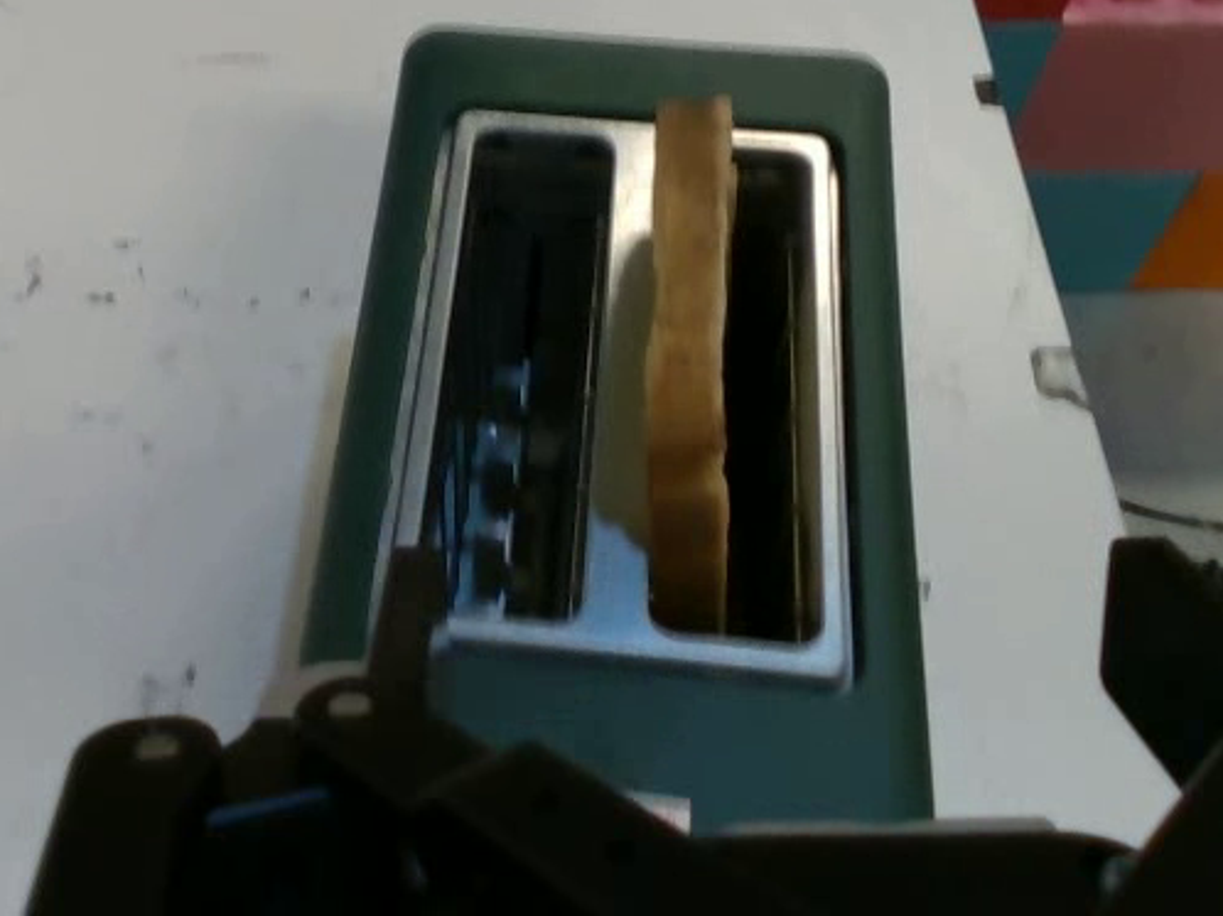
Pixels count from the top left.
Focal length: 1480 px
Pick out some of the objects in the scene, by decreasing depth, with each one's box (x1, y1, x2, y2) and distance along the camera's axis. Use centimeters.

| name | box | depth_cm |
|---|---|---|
| brown bread slice | [646, 98, 734, 634] | 29.3 |
| green plastic object | [305, 29, 933, 830] | 28.3 |

